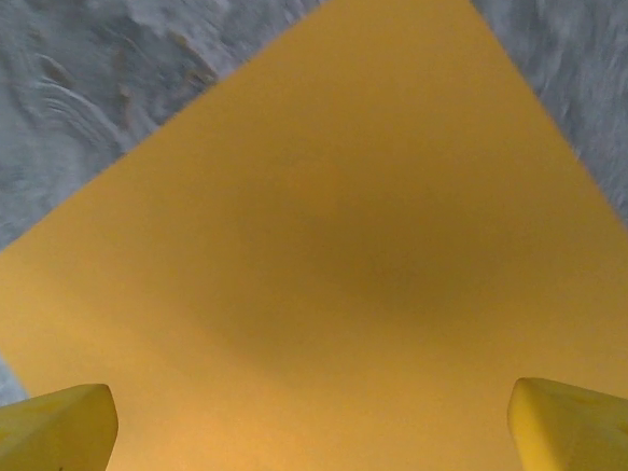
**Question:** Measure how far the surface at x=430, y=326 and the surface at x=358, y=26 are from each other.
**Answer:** 9.8 cm

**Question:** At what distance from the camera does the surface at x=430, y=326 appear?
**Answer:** 13.6 cm

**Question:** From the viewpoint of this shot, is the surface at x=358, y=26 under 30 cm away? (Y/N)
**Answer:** Y

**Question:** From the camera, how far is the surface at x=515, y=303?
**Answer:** 13.4 cm

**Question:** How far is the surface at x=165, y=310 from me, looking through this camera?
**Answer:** 14.1 cm

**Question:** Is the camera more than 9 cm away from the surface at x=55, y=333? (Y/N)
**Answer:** Y

